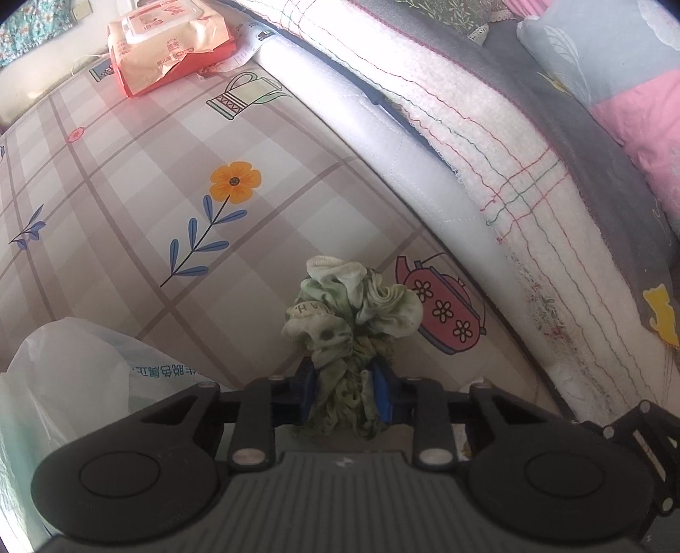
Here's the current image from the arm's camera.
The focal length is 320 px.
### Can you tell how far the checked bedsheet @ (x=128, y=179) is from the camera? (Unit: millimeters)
189 millimeters

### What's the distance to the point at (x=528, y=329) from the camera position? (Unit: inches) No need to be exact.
8 inches

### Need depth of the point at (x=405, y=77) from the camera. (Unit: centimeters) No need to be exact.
19 centimeters

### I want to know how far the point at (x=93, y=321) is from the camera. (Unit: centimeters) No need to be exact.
16 centimeters

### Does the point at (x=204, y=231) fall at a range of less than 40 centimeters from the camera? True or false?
True

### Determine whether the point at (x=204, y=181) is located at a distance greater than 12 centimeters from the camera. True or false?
True

